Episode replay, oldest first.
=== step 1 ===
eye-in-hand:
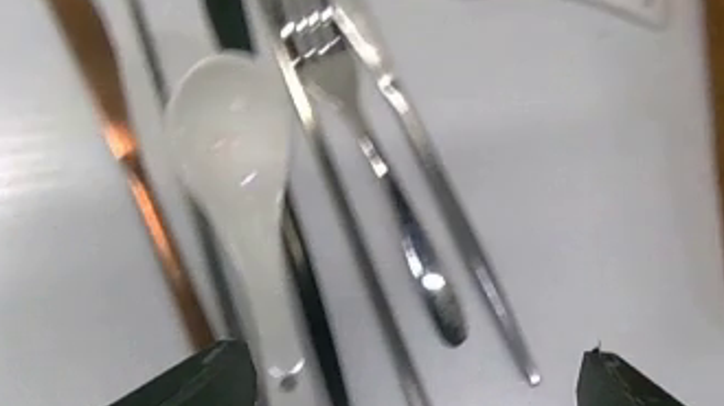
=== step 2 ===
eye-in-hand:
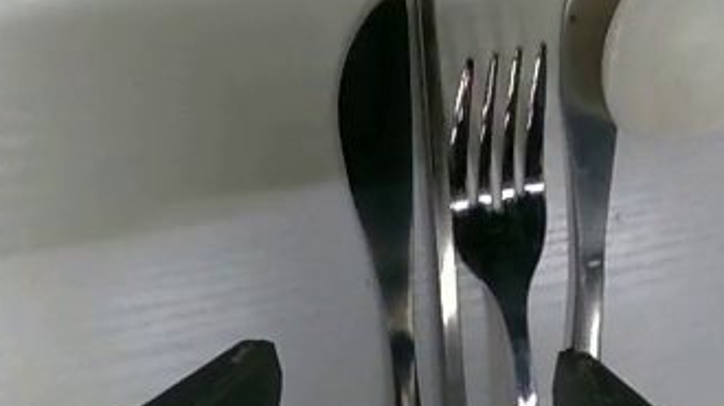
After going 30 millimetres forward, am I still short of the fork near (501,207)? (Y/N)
Y
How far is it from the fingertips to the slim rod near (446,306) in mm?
51 millimetres
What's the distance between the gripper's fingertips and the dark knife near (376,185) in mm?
48 millimetres
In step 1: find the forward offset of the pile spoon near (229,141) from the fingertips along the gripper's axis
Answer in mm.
141 millimetres
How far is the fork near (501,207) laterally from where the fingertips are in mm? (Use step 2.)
19 millimetres right
